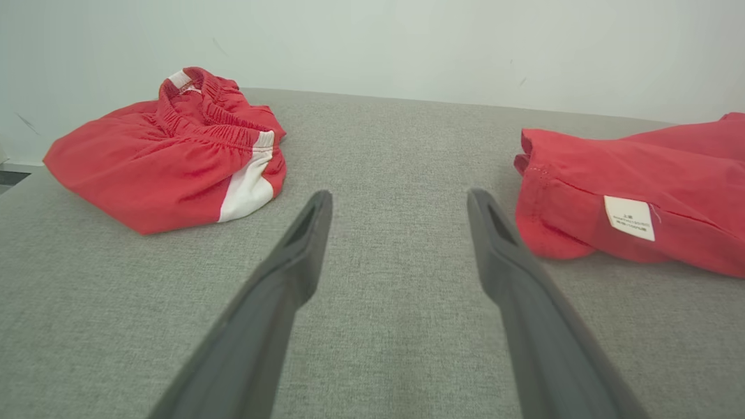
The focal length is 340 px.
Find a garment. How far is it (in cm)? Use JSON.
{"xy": [174, 163], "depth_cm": 23.0}
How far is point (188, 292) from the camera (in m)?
0.199
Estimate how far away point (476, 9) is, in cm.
57.5
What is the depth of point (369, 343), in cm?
18.5
